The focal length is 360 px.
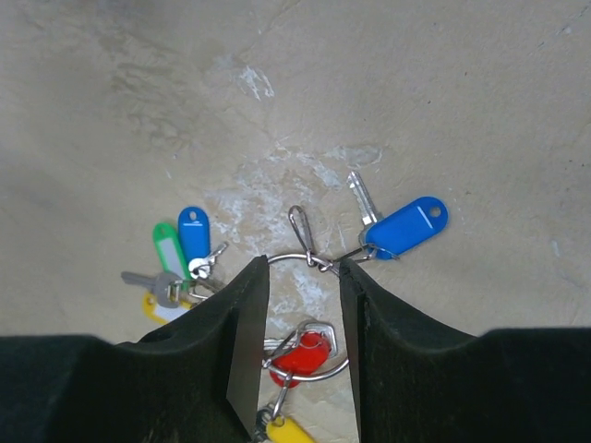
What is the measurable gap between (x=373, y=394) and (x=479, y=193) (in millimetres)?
159

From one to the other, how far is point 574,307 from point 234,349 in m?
0.20

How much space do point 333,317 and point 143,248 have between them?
0.14 metres

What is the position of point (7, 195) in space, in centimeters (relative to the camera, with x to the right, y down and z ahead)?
(-23.0, -2.4, 28.0)

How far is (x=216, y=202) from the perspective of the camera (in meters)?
0.24

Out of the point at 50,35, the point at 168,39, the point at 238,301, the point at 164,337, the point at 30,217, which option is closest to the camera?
the point at 164,337

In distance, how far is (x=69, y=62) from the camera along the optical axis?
0.816 ft

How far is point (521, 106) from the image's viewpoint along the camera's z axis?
7.32 inches

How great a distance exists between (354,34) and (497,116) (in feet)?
0.29

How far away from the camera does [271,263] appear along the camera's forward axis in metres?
0.23

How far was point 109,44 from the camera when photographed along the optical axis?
23.9cm

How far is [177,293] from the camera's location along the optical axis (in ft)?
0.83

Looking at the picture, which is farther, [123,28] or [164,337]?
[123,28]

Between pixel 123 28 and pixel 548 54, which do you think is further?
pixel 123 28

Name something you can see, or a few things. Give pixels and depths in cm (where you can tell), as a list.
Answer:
- red tag [305,354]: 23.2 cm
- keyring [287,256]
- blue-tagged key [406,226]: 20.2 cm

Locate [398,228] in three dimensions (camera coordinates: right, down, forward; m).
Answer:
(0.054, 0.001, 0.204)

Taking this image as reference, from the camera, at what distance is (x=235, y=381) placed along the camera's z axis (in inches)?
3.18

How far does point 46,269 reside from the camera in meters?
0.28
